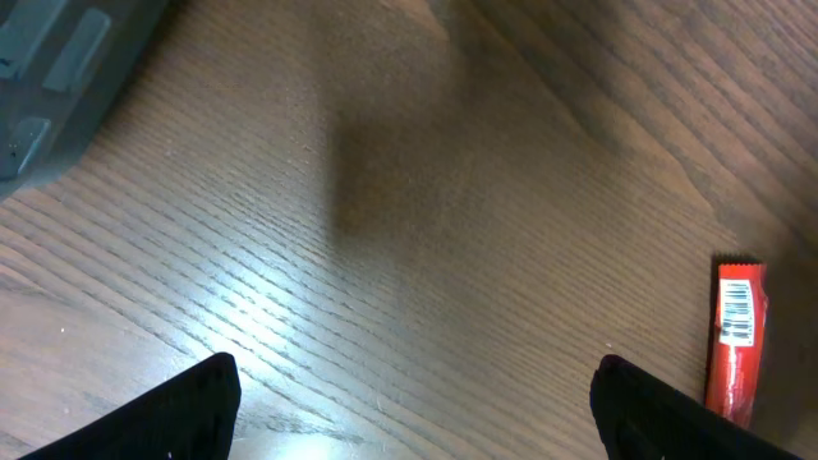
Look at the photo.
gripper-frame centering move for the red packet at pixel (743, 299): Right by 17 centimeters, then down by 5 centimeters.
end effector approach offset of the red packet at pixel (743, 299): 11 centimeters.
